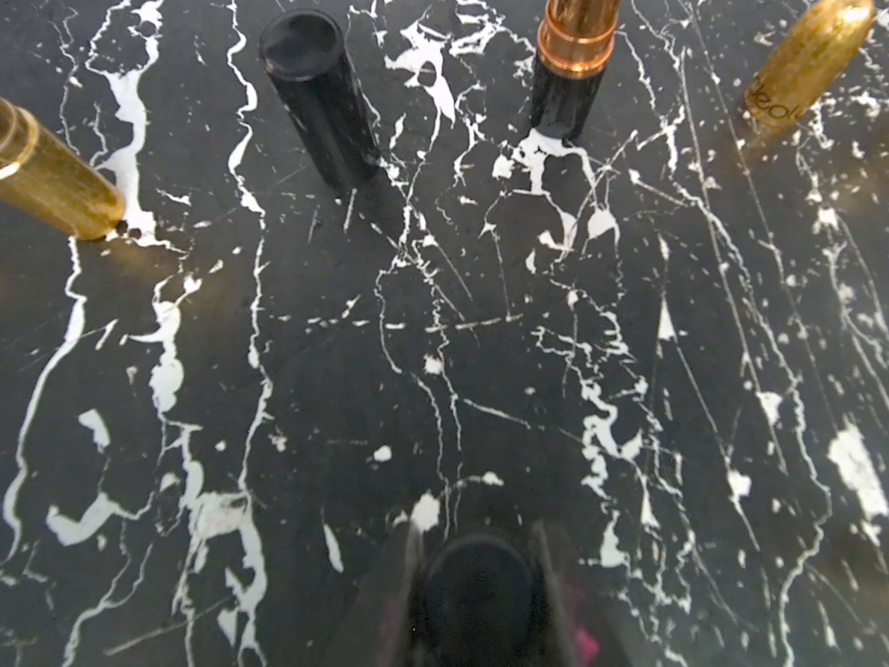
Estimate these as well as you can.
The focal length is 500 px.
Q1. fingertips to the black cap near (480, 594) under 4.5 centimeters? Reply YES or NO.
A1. YES

